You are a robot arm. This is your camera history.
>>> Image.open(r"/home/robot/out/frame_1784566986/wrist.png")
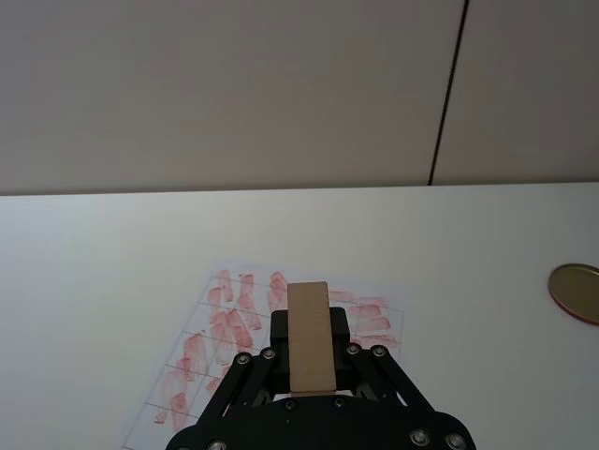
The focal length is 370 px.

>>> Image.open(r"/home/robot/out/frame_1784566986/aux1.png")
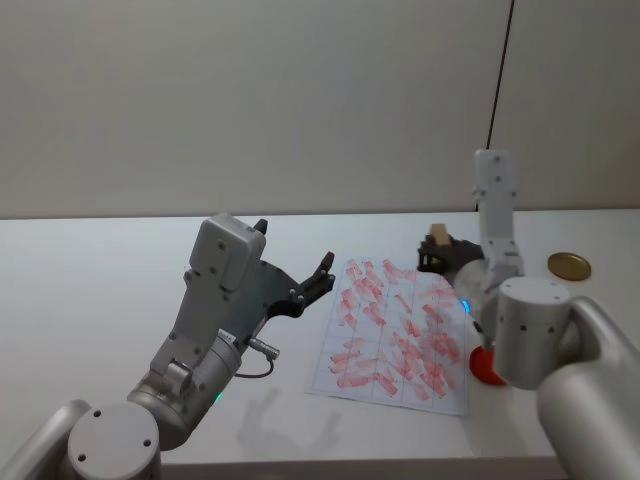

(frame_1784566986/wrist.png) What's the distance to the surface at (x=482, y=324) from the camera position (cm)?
around 32.3 cm
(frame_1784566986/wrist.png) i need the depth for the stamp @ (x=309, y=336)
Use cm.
around 15.2 cm
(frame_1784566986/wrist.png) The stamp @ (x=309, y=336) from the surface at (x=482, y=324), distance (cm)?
around 23.8 cm
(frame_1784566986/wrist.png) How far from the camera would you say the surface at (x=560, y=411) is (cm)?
around 27.4 cm
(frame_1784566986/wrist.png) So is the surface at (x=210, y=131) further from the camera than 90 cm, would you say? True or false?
false
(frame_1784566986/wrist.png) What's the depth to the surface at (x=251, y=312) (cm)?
around 34.7 cm
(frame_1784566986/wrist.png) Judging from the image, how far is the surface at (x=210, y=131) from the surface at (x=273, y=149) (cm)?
around 7.6 cm
